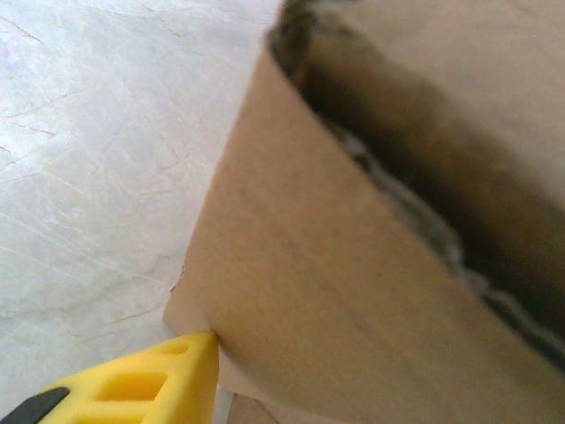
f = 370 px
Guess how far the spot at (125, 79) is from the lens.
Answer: Approximately 16.7 cm.
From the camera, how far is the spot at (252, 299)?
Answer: It's 7.1 cm away.
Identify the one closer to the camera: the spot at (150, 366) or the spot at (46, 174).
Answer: The spot at (150, 366), it seems.
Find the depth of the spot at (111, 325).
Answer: Depth: 13.3 cm.
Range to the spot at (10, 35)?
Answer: I'd estimate 15.4 cm.
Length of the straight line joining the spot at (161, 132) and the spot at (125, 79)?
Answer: That's roughly 3.1 cm.
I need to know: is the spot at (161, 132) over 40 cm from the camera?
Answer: No
